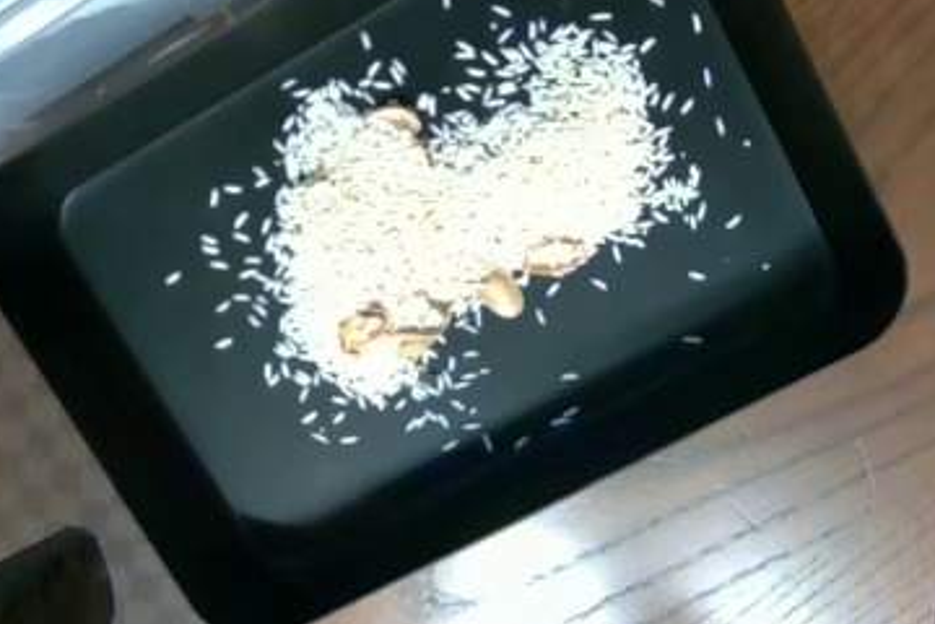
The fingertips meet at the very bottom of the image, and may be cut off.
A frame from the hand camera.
required lateral move for the black tray at pixel (289, 521): left
axial distance tip to the black tray at pixel (289, 521): 193 mm
